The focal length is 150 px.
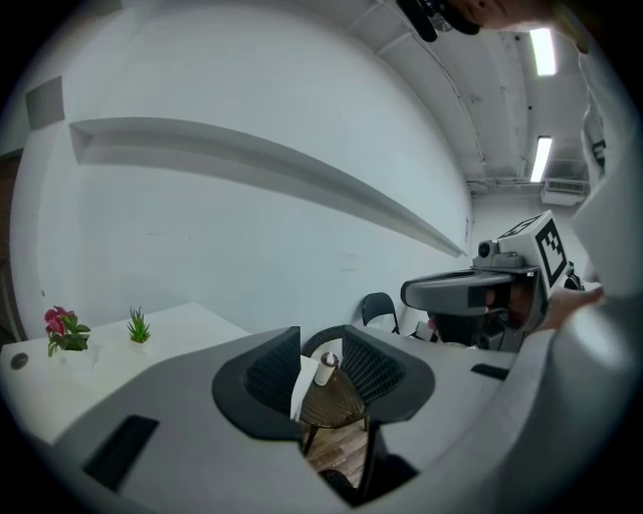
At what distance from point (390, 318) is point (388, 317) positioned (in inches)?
2.07

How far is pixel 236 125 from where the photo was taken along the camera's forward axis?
407 millimetres

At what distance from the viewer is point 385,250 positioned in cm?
116.5

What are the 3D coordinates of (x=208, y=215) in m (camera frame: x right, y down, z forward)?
(-0.471, -0.169, 0.538)

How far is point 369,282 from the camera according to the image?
1.12 metres

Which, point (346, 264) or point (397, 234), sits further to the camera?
point (397, 234)

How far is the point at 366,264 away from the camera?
3.505 ft

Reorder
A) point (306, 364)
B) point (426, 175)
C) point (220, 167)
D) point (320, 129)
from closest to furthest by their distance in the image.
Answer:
point (306, 364)
point (220, 167)
point (320, 129)
point (426, 175)

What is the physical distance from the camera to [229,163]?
0.54 metres

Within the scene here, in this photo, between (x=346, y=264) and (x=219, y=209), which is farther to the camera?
(x=346, y=264)

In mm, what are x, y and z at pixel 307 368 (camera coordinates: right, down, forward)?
(-37, 312, 359)

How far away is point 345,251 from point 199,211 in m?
0.80

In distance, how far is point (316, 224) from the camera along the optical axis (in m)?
0.81

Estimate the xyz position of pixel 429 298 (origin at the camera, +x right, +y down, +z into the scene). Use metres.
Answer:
(0.097, 0.039, 0.117)

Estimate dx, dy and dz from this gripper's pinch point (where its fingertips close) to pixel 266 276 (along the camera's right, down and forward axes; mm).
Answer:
(-273, 49, 599)

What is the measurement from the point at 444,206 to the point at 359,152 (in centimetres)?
151.6

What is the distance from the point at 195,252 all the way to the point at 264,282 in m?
0.34

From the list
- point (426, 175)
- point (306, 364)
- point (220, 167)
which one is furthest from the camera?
point (426, 175)

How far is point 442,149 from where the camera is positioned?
4.771 ft

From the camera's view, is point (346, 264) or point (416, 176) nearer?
point (346, 264)

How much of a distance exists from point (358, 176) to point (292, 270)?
60.0 cm

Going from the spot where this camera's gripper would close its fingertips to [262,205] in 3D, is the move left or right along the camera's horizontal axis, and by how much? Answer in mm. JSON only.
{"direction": "left", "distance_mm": 276}

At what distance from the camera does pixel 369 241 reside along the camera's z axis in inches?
41.30

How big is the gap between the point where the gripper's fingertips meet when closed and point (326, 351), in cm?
103.7

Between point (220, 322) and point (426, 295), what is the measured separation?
621 millimetres

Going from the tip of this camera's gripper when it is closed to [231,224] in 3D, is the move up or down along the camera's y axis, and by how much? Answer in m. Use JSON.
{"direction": "up", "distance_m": 0.189}

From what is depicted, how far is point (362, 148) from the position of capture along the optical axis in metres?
0.72
